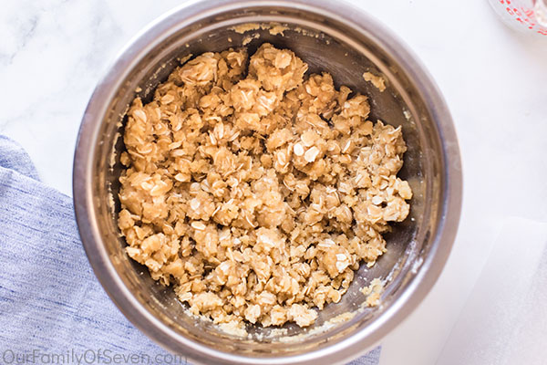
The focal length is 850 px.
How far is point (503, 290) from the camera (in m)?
0.483
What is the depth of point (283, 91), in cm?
47.5
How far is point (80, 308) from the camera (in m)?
0.498
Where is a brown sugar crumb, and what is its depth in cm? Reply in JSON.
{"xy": [258, 188], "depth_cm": 47.7}
